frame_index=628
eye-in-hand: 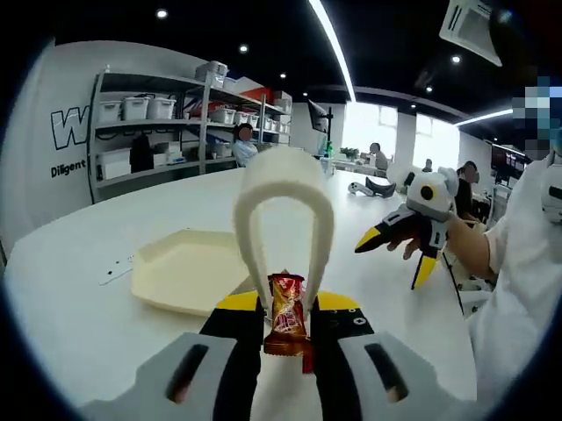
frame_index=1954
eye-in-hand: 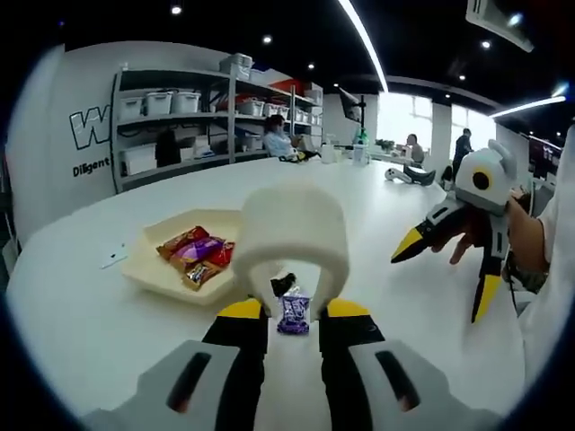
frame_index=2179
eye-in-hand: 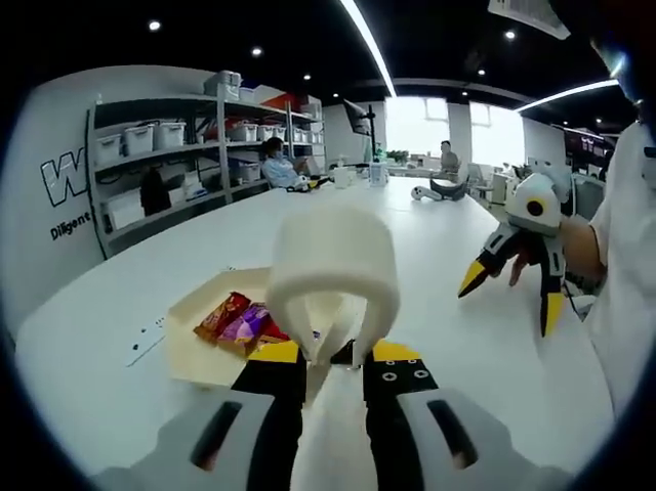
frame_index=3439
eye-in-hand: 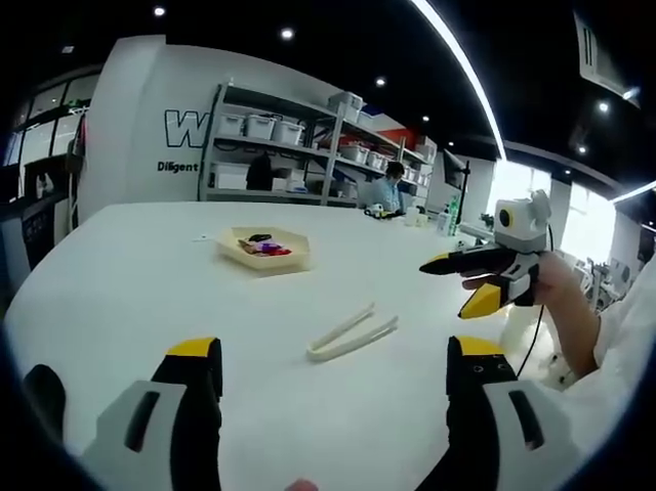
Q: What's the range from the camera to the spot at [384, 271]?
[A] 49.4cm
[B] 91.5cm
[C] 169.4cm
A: [A] 49.4cm
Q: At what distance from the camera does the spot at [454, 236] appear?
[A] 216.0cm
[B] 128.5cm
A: [B] 128.5cm
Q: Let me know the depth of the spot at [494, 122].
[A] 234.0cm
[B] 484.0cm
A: [A] 234.0cm
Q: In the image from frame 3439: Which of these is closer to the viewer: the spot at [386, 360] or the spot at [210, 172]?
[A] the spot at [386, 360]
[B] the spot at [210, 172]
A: [A] the spot at [386, 360]
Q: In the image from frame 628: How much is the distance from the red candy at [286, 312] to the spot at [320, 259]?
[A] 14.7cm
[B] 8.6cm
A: [B] 8.6cm
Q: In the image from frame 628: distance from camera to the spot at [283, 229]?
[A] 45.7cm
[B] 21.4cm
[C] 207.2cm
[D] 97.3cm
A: [A] 45.7cm
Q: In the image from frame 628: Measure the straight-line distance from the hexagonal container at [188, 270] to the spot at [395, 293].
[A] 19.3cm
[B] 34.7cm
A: [B] 34.7cm
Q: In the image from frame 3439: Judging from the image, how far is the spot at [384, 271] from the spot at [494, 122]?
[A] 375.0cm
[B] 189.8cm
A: [A] 375.0cm
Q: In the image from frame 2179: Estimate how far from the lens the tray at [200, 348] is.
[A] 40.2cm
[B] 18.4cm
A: [B] 18.4cm
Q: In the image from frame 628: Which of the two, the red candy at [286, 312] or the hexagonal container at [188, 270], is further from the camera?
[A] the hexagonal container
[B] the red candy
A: [A] the hexagonal container
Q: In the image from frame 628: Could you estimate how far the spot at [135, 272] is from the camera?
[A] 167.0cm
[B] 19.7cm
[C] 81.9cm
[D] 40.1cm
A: [B] 19.7cm
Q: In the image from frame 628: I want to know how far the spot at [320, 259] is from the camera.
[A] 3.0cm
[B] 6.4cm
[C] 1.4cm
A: [B] 6.4cm
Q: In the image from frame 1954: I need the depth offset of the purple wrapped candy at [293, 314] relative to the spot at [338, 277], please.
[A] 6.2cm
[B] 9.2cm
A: [B] 9.2cm
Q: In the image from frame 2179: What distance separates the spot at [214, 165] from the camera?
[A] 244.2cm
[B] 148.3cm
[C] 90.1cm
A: [A] 244.2cm
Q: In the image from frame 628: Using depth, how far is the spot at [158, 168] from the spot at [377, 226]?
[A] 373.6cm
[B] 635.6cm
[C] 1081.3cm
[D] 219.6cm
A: [D] 219.6cm
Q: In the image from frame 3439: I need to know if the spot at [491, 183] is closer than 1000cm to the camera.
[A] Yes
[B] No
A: [A] Yes
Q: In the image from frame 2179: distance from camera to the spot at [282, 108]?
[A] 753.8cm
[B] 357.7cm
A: [B] 357.7cm
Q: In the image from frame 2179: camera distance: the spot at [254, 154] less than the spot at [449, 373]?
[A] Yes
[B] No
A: [B] No
